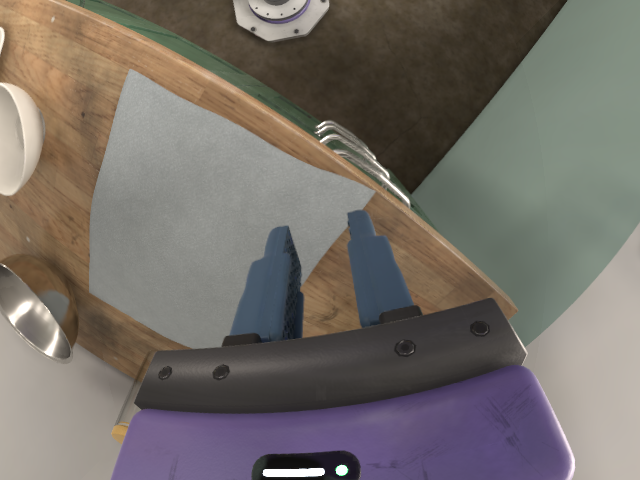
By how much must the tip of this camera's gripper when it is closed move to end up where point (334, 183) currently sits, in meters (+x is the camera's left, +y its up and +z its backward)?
(-0.013, 0.059, -0.144)

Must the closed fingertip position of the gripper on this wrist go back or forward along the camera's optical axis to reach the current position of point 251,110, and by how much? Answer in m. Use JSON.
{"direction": "forward", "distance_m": 0.106}

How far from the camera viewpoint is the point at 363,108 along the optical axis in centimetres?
107.9

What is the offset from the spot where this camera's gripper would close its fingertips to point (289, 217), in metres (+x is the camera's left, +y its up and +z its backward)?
(0.035, 0.025, -0.163)

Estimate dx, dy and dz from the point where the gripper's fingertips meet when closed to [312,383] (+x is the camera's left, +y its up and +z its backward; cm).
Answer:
(0.3, -2.9, 9.8)

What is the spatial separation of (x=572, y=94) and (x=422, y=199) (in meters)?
0.748

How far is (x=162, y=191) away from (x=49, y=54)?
0.857 ft

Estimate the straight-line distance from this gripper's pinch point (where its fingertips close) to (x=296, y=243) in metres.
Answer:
0.182

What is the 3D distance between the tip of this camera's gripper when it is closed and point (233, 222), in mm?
194

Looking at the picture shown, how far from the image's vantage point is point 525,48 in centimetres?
88.8

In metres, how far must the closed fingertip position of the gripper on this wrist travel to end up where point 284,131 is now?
0.163

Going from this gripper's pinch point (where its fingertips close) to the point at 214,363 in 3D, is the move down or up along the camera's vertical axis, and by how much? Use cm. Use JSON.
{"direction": "down", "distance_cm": 3.0}

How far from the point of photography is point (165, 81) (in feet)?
0.781

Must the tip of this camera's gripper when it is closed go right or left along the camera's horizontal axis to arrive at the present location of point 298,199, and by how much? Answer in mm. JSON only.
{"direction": "left", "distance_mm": 24}

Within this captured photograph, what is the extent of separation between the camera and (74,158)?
0.269 m

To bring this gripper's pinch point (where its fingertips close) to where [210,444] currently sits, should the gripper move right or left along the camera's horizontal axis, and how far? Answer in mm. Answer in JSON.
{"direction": "left", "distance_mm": 23}

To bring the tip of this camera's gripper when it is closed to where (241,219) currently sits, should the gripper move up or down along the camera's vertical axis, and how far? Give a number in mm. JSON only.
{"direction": "up", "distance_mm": 24}

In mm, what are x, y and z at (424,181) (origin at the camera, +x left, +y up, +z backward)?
(-467, 261, -1222)

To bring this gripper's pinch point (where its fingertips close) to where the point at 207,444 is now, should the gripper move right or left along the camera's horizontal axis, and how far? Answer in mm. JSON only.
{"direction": "left", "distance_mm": 24}

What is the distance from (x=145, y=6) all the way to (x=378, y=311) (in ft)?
4.826
